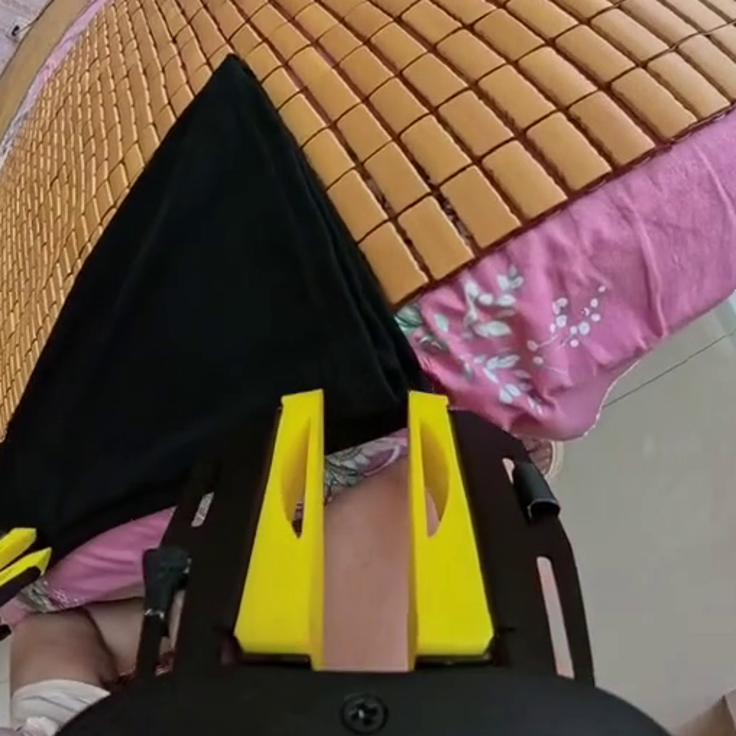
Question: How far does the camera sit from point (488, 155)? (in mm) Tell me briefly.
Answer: Close to 157 mm.

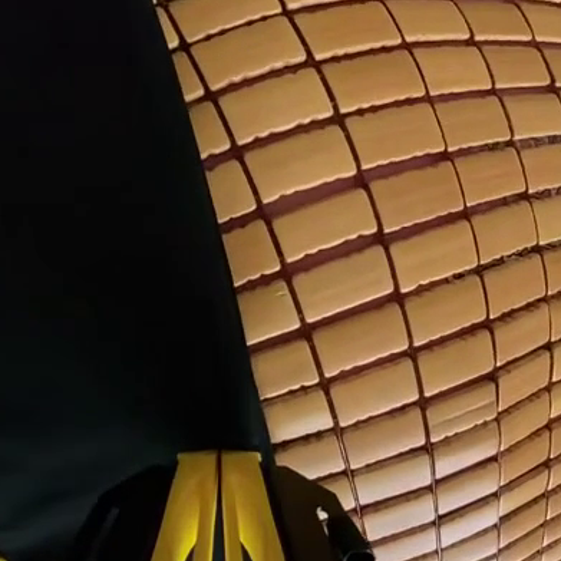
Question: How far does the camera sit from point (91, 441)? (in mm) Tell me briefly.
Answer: Close to 155 mm.

